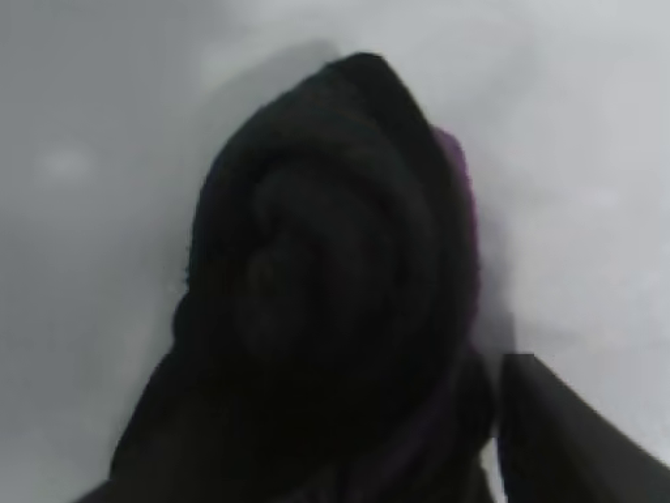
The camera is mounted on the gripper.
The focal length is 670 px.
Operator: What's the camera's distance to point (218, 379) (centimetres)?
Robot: 10.8 cm from the camera.
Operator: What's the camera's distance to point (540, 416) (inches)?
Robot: 3.8 in.
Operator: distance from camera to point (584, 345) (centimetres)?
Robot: I'd estimate 11.9 cm.
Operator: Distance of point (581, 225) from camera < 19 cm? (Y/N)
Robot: Y
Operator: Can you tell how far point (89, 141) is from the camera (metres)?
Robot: Somewhere near 0.130 m.
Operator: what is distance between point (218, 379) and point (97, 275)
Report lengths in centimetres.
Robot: That's roughly 4.0 cm.
